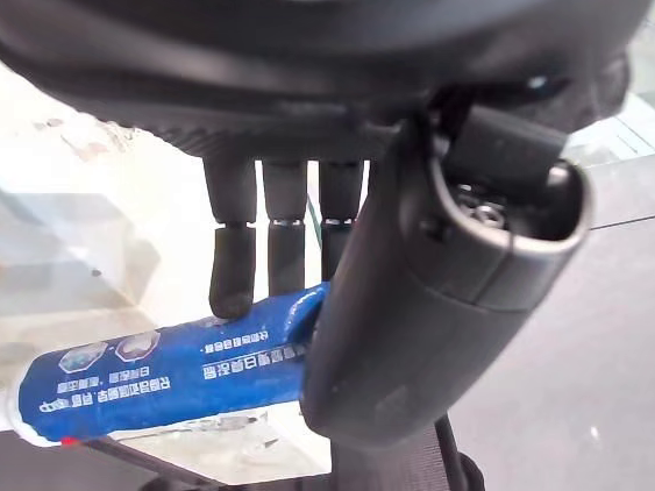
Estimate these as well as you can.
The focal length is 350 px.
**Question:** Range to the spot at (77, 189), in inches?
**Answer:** 6.3

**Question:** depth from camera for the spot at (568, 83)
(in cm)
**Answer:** 4.8

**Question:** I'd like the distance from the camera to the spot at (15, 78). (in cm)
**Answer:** 13.5

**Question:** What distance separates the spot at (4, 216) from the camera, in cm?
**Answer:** 12.7

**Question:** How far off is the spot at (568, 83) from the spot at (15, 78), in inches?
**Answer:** 7.0

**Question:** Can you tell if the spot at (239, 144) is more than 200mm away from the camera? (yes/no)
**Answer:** No.

